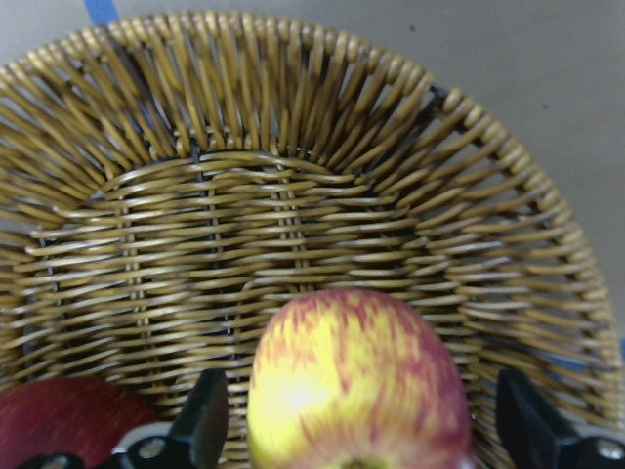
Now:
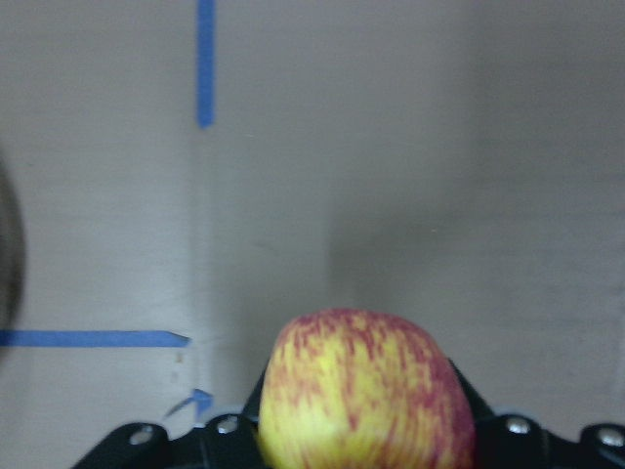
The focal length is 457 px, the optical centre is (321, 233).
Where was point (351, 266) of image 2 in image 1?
out of view
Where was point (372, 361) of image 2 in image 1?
moved
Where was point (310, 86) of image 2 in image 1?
out of view
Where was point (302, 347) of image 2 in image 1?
moved
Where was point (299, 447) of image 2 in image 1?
moved
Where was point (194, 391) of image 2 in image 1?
out of view
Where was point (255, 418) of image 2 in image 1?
on the gripper
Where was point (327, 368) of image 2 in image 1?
moved
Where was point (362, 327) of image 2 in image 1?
moved
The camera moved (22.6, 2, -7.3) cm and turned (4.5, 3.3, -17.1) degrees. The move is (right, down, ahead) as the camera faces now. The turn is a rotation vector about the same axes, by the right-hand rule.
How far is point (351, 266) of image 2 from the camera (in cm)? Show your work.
In image 1: out of view, so can't triangulate
Depth ≈ 25.3 cm
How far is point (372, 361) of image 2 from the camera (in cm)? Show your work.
In image 1: it moved, so can't triangulate
Depth ≈ 11.9 cm
